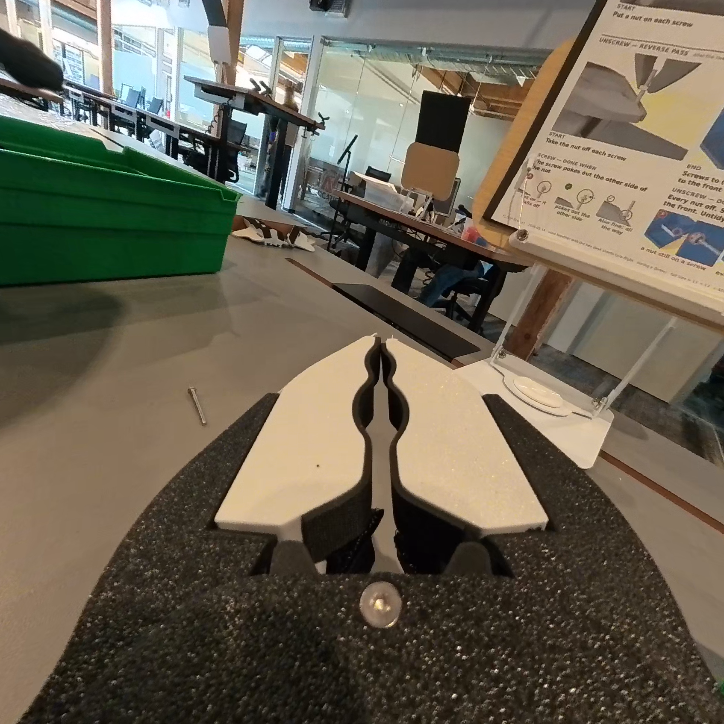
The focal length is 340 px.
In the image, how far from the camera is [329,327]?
0.423 metres

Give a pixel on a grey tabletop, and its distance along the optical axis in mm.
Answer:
[104,401], 218 mm

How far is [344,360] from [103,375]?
8.22 inches

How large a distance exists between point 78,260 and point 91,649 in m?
0.373

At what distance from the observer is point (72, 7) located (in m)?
5.331

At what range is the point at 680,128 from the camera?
12.16 inches

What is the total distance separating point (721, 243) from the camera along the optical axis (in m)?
0.290

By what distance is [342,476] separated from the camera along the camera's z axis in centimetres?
7.2

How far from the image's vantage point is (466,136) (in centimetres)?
404.8

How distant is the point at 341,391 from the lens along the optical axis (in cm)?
9.6

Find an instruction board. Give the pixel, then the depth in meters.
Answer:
(681, 134), 0.309 meters

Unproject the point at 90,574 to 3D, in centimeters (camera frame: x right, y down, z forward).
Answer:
(-10.4, 8.2, 13.8)

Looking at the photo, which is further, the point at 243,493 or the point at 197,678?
the point at 243,493

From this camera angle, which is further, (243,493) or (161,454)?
(161,454)

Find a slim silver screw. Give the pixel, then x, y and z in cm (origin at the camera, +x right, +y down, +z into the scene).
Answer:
[197, 404], at (-10.9, 2.9, 23.6)

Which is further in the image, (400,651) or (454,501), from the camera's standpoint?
(454,501)

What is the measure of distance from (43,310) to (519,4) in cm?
482.1

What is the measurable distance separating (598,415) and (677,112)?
31.9 cm

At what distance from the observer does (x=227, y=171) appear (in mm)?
4090

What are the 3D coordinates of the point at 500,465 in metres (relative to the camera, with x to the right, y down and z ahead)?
(0.030, 0.022, 0.072)
